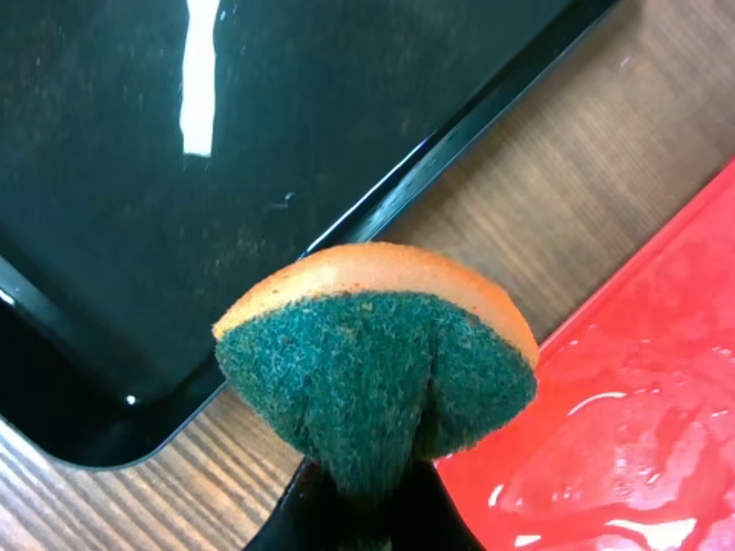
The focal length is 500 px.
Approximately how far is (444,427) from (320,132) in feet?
0.423

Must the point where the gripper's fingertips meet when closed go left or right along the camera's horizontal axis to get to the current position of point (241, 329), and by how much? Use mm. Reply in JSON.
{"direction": "left", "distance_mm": 18}

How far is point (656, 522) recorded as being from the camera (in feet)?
0.702

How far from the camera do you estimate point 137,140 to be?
174mm

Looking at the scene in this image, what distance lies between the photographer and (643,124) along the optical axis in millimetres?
199

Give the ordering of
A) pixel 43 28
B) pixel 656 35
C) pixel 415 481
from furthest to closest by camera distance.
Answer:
pixel 656 35 → pixel 43 28 → pixel 415 481

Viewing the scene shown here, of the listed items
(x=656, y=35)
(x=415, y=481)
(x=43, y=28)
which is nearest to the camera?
(x=415, y=481)

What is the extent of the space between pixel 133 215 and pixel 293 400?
0.428 ft

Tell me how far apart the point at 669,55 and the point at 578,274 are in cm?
9.5

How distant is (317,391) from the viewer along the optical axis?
0.073 metres

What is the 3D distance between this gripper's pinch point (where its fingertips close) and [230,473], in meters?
0.118

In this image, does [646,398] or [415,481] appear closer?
[415,481]

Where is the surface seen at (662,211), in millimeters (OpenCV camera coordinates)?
(121, -26, 203)

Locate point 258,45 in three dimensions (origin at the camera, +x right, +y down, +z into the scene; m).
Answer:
(-0.039, -0.081, 0.175)

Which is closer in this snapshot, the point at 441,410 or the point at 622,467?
the point at 441,410

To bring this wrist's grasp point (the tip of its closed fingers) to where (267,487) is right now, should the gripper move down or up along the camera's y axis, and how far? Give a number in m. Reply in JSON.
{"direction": "down", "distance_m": 0.049}

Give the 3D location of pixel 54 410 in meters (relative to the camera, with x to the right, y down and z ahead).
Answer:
(-0.097, 0.042, 0.154)

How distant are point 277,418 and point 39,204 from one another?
146 mm

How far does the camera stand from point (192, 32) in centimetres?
17.2

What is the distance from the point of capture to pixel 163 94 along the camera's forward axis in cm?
17.3

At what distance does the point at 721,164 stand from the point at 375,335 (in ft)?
0.675

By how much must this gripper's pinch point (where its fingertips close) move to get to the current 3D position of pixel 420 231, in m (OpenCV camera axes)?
(0.021, -0.051, 0.096)

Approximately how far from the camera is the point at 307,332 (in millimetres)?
71

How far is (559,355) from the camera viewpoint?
202mm

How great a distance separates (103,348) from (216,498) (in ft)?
0.236

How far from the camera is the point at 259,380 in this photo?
0.250 ft
